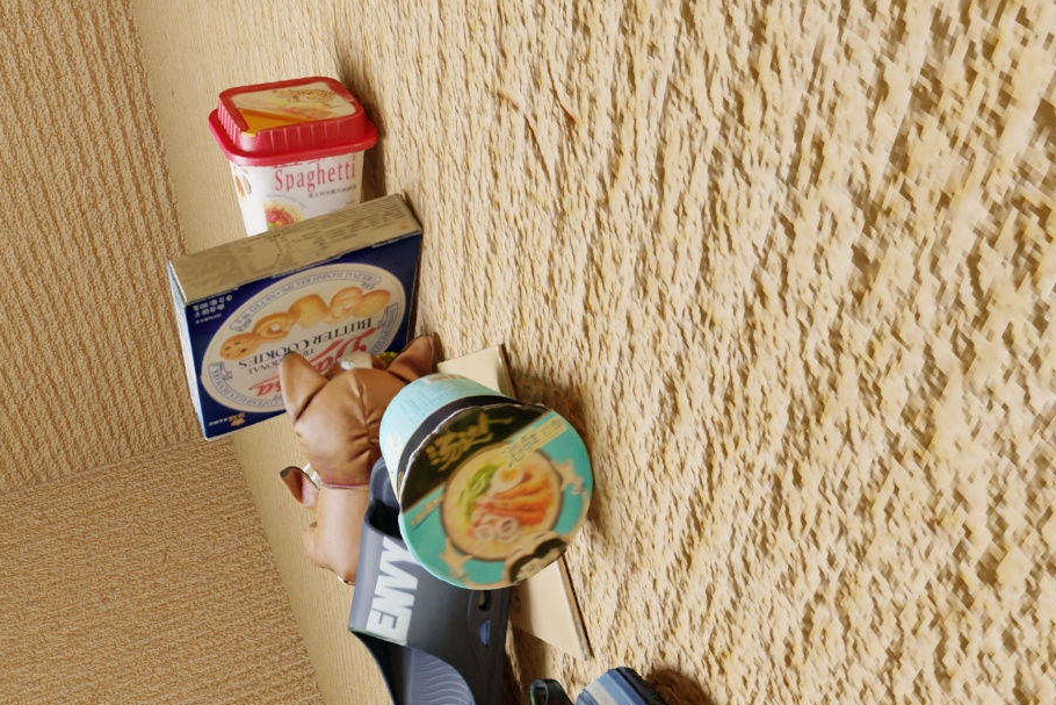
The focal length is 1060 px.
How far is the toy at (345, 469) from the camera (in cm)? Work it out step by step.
Opposite edges: (432, 336), (342, 580)
Physical size ≈ 20.7 cm
Size in the image = sqrt((432 - 342)^2 + (580 - 336)^2) = 260 px
Depth = focal length * physical size / size in the image = 1060 * 20.7 / 260 = 84.4 cm
